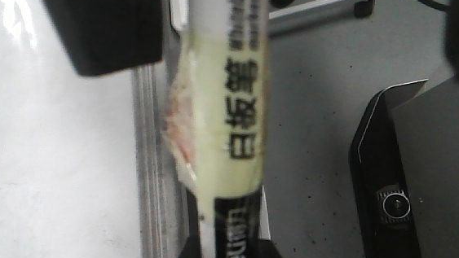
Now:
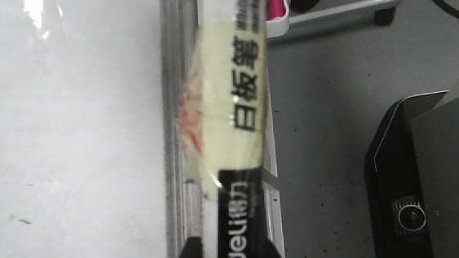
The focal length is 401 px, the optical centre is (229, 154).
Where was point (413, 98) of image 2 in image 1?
[395, 87]
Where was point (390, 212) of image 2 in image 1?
[376, 201]
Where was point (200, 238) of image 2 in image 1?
moved
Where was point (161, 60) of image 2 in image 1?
hidden
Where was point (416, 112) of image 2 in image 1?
[397, 102]
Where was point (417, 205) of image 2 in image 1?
[401, 193]
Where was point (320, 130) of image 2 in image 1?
[305, 123]
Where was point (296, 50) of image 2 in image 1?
[278, 44]
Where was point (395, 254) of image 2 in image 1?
[381, 242]
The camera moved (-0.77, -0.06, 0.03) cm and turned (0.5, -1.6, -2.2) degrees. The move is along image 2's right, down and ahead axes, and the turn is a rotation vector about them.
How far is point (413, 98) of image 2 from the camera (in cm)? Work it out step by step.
Same point in image 1: (395, 87)
Lens distortion: small
With the camera's turn undone = (395, 87) rotated by (-0.5, 1.6, 2.2) degrees = (410, 97)
Shift in x = 410 - 413 = -3 px, too small to triangulate
Depth by eye ~ 88.2 cm
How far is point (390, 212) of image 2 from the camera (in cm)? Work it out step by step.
Same point in image 1: (376, 201)
Lens distortion: small
With the camera's turn undone = (376, 201) rotated by (-0.5, 1.6, 2.2) degrees = (387, 211)
Shift in x = 387 - 390 = -3 px, too small to triangulate
Depth by eye ~ 85.0 cm
